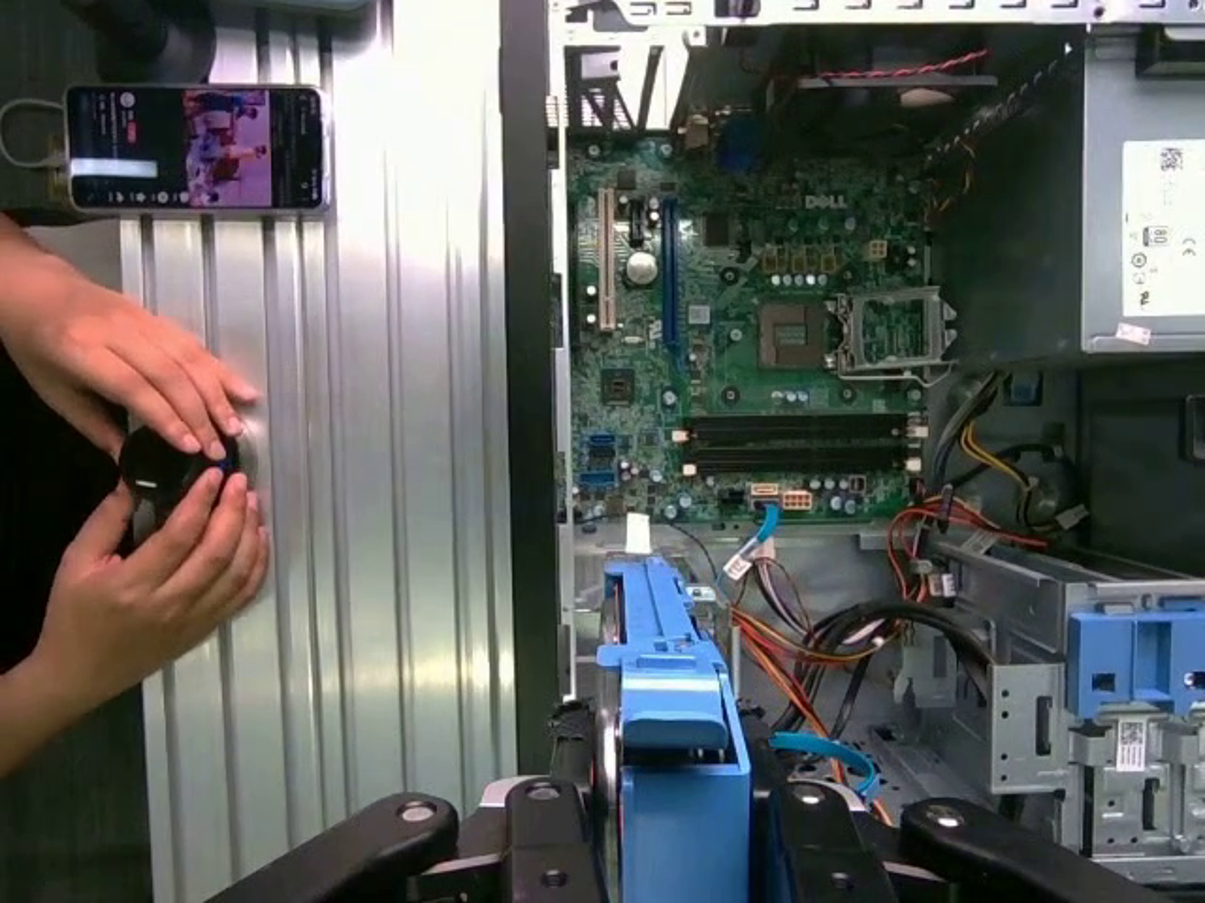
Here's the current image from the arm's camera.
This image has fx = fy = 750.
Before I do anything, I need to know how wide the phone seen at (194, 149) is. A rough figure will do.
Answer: 78 mm
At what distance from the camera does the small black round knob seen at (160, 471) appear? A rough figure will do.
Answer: 441 mm
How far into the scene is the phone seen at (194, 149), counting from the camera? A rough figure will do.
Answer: 467 mm
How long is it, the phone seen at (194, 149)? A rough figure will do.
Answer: 165 mm
